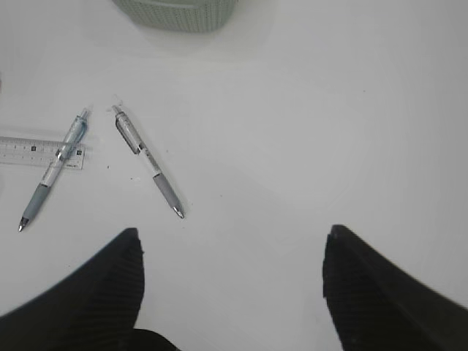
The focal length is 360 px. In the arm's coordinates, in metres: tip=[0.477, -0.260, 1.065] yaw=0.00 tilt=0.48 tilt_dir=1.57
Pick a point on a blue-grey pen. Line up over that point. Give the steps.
Blue-grey pen: pixel (78, 128)
Where the gripper would land: (227, 199)
Offset right in the picture ~ -0.165 m
Offset up in the picture ~ 0.081 m
Picture right, in the arm's axes = (cos(yaw), sin(yaw)) = (cos(0.00), sin(0.00)) = (1.000, 0.000)
Picture up, in the arm's axes = (-sin(yaw), cos(yaw)) = (0.000, 1.000)
Move = offset right * picture right + offset up * picture up = -0.165 * (1.000, 0.000) + 0.081 * (0.000, 1.000) = (-0.165, 0.081) m
New position = tip + move = (0.477, -0.260) + (-0.165, 0.081) = (0.312, -0.179) m
Length of the move = sqrt((-0.165)**2 + 0.081**2) = 0.184 m
Lined up before the move (within 0.02 m)? 0.184 >= 0.02, so no
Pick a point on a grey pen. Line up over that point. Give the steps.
Grey pen: pixel (124, 124)
Where the gripper would land: (227, 199)
Offset right in the picture ~ -0.114 m
Offset up in the picture ~ 0.085 m
Picture right, in the arm's axes = (cos(yaw), sin(yaw)) = (cos(0.00), sin(0.00)) = (1.000, 0.000)
Picture up, in the arm's axes = (-sin(yaw), cos(yaw)) = (0.000, 1.000)
Move = offset right * picture right + offset up * picture up = -0.114 * (1.000, 0.000) + 0.085 * (0.000, 1.000) = (-0.114, 0.085) m
New position = tip + move = (0.477, -0.260) + (-0.114, 0.085) = (0.363, -0.175) m
Length of the move = sqrt((-0.114)**2 + 0.085**2) = 0.142 m
Lined up before the move (within 0.02 m)? 0.142 >= 0.02, so no
